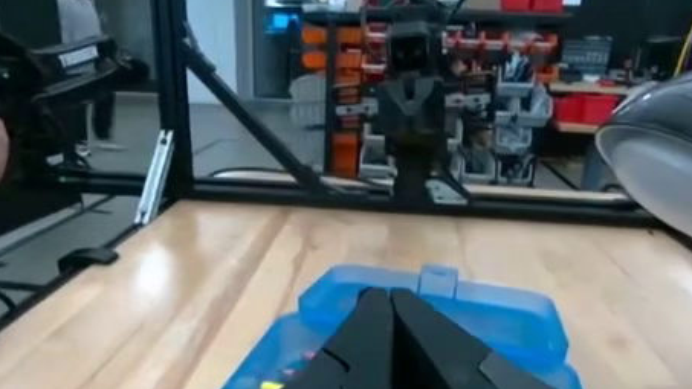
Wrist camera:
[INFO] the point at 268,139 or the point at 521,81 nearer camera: The point at 268,139
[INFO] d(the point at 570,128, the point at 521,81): 31 cm
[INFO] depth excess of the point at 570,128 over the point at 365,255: 166 cm
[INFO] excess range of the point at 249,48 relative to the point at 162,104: 391 cm
